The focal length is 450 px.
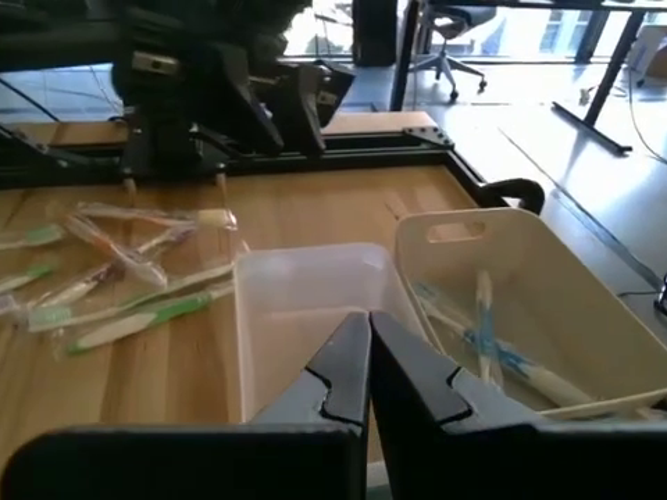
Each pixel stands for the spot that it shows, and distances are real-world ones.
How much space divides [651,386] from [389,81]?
129.46 inches

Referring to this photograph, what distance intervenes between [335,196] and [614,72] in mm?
2974

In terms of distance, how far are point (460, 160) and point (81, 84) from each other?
2.60 metres

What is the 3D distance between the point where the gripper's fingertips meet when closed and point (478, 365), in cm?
26.8

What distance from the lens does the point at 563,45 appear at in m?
3.62

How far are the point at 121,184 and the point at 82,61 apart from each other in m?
0.41

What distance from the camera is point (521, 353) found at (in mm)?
372

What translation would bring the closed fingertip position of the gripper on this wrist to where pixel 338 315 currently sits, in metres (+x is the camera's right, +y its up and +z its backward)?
(-0.006, -0.041, -0.294)

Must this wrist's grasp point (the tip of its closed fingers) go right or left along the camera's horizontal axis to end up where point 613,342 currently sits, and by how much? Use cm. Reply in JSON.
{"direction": "right", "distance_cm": 19.3}

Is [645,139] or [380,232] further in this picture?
[645,139]

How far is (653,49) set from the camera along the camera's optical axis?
3499 millimetres

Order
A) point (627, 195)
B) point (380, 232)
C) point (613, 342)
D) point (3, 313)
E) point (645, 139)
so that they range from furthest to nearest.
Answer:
point (645, 139) > point (627, 195) > point (380, 232) > point (3, 313) > point (613, 342)

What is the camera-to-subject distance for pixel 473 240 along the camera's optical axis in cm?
41.4

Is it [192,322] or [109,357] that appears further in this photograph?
[192,322]

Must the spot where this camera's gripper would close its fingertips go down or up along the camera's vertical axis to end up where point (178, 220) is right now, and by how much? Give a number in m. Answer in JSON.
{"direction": "up", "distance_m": 0.050}

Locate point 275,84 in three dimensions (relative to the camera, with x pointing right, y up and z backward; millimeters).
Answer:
(-43, 124, -334)

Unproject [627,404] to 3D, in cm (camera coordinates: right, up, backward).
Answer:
(17.1, -9.0, -25.9)

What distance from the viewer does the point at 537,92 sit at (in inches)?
133.62

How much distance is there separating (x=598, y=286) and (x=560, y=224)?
194.8 centimetres

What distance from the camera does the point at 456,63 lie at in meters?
3.33

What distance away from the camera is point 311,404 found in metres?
0.06

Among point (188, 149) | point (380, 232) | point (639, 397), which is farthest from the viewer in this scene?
point (188, 149)

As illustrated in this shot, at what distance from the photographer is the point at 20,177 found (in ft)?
1.68

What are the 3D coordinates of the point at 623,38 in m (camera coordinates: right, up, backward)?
(1.694, 1.240, -2.603)

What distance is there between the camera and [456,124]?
288.8 centimetres

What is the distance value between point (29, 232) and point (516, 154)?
261.3 centimetres

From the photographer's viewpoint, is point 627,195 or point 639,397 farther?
point 627,195
